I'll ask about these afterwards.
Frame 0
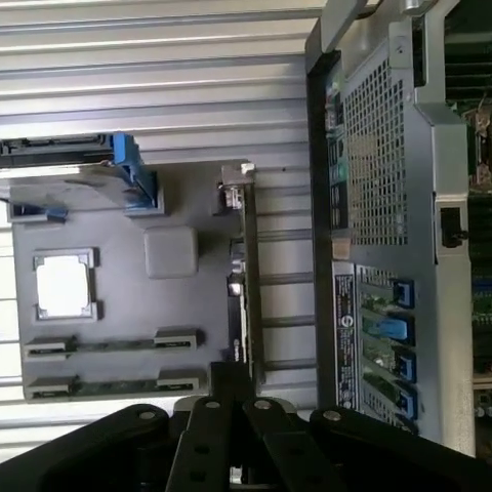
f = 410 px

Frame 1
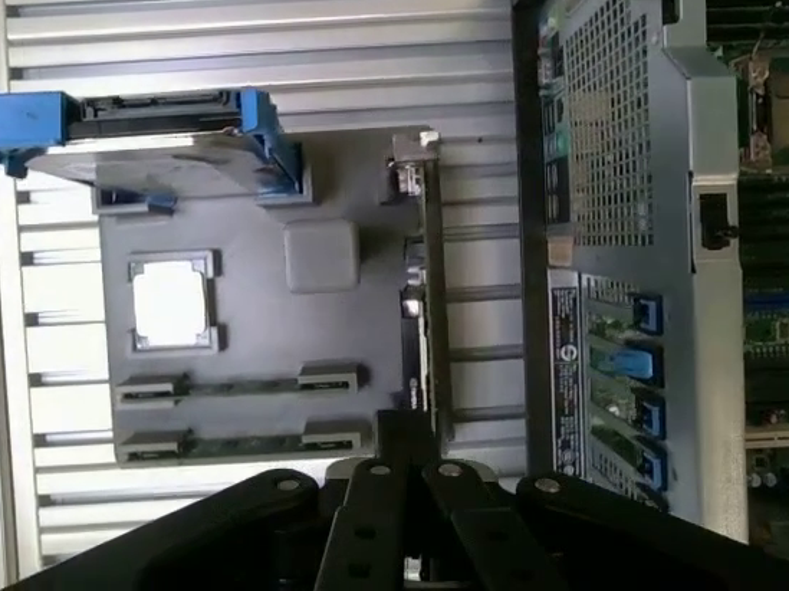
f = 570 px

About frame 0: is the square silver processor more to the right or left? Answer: left
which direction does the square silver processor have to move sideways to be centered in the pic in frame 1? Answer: right
